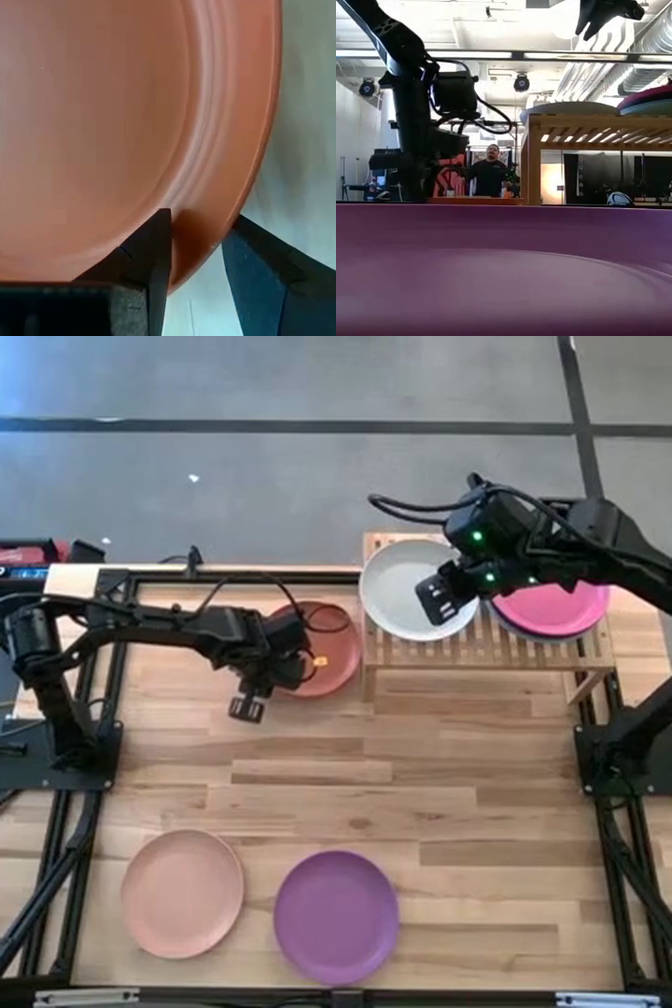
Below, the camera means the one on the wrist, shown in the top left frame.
Along where the gripper points, the separation between its tips and the orange-red plate at pixel [50, 131] is 0.02 m.
Lining up the fingers on the orange-red plate at pixel [50, 131] means moving them 0.06 m to the left and 0.03 m up.
